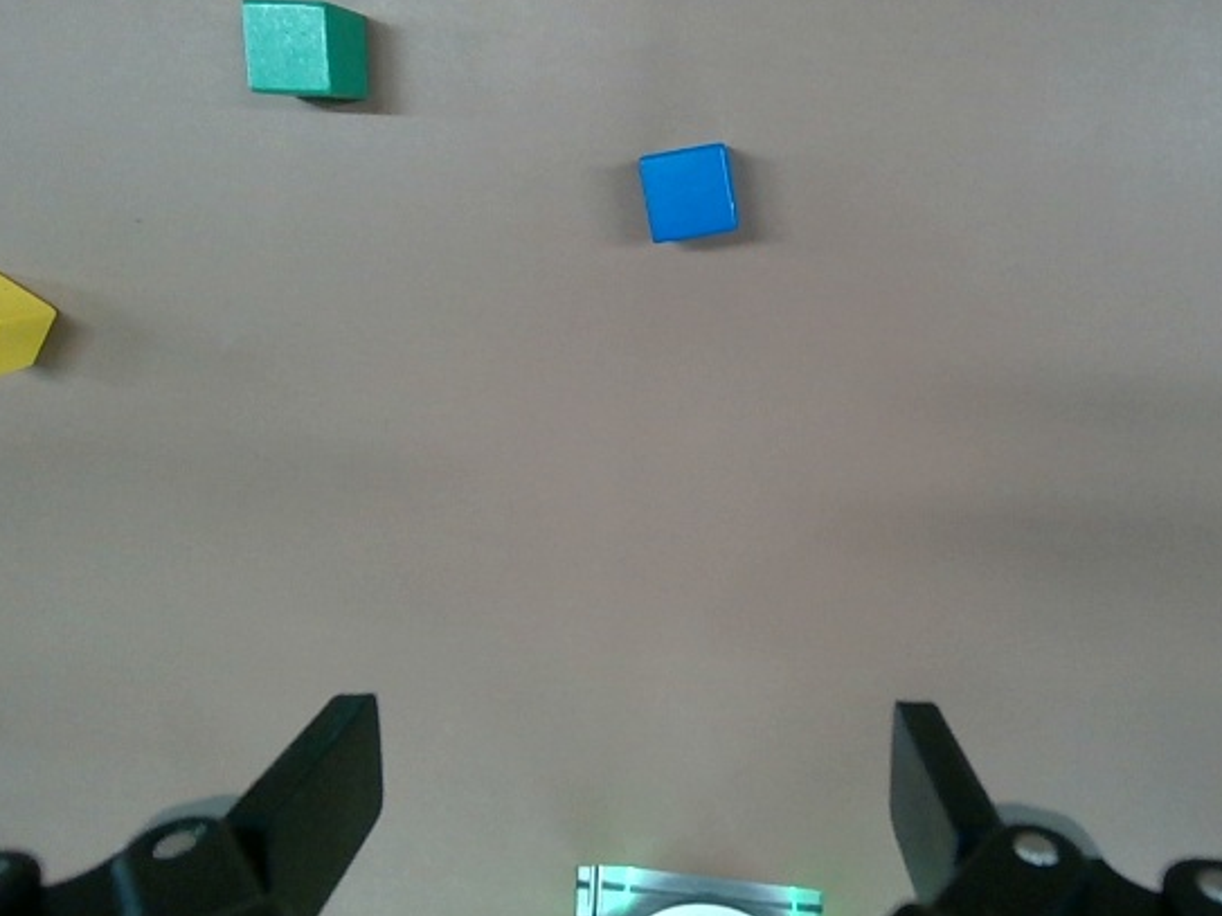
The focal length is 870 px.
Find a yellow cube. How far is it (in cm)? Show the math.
Position in the image: (14, 320)
Endpoints: (16, 284), (16, 370)
Apparent size = 370 - 284 = 86 px
True size ≈ 5.7 cm
Distance from the camera = focal length * true size / apparent size = 870 * 5.7 / 86 = 57.7 cm
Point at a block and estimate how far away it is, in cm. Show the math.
Position in the image: (304, 46)
Endpoints: (303, 96), (308, 1)
Apparent size = sqrt((308 - 303)^2 + (96 - 1)^2) = 95 px
True size ≈ 5.0 cm
Distance from the camera = focal length * true size / apparent size = 870 * 5.0 / 95 = 45.8 cm
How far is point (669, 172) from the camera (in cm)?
49.5
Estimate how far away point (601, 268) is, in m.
0.559
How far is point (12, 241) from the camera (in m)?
0.575
